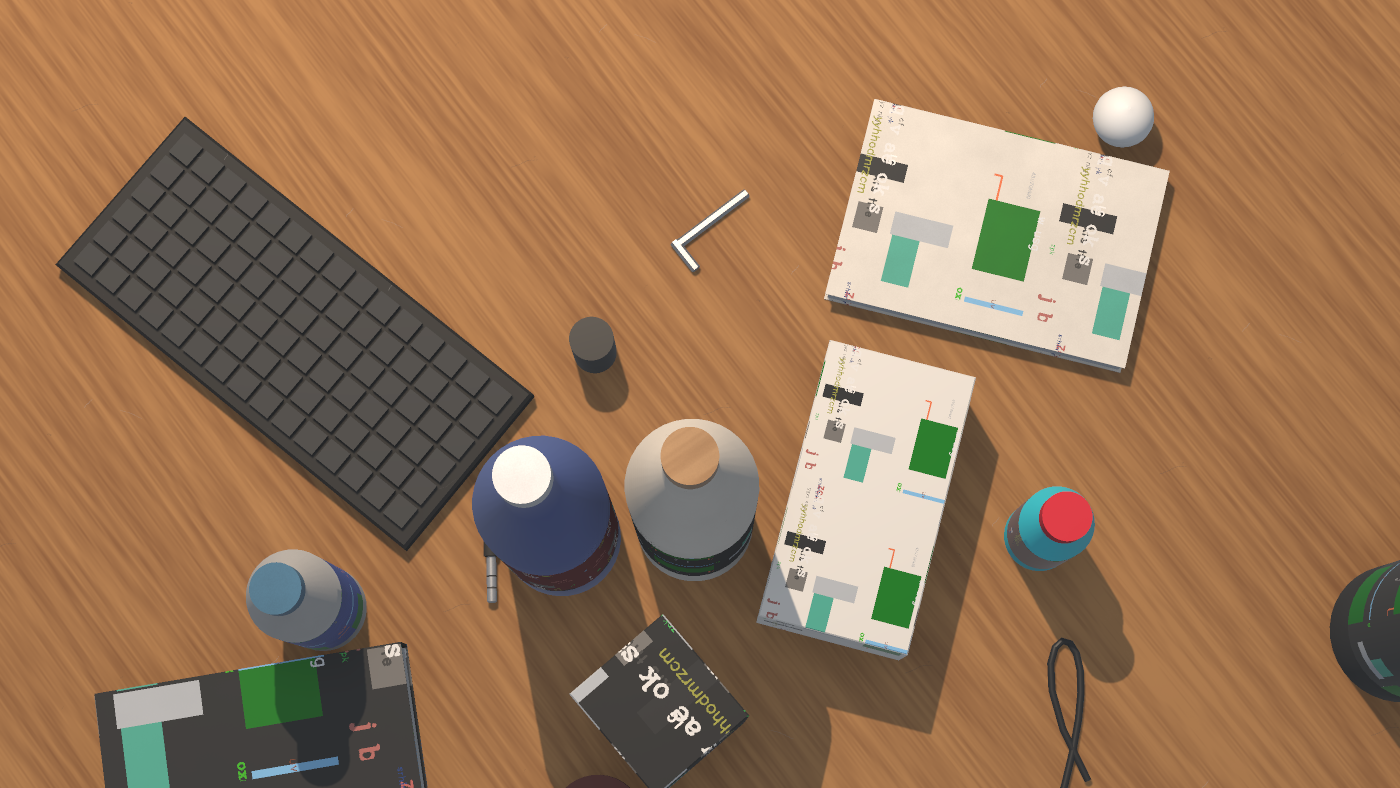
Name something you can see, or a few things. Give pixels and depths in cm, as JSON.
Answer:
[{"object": "box", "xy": [866, 501], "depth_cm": 131.2}, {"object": "bottle", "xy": [692, 498], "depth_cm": 112.8}]

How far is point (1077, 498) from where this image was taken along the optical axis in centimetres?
126.5

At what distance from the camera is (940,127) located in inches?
55.31

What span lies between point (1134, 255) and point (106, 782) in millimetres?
737

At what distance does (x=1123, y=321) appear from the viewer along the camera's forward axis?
138.2cm

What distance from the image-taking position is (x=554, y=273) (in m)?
1.406

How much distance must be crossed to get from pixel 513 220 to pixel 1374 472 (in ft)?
1.929

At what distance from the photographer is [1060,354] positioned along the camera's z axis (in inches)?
54.76

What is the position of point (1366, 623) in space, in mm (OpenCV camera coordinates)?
(404, 139, 1286)

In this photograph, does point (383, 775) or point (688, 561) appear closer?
point (688, 561)

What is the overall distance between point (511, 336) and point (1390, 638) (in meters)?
0.580

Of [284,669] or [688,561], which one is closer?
[688,561]

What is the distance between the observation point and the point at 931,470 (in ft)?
4.316

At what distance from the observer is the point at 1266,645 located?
136.1 centimetres

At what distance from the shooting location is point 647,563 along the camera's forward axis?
1.372 meters

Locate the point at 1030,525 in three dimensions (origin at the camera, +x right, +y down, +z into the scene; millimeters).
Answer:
(201, 80, 1288)

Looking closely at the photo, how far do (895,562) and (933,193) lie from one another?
255 millimetres

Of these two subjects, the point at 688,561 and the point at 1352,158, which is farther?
the point at 1352,158
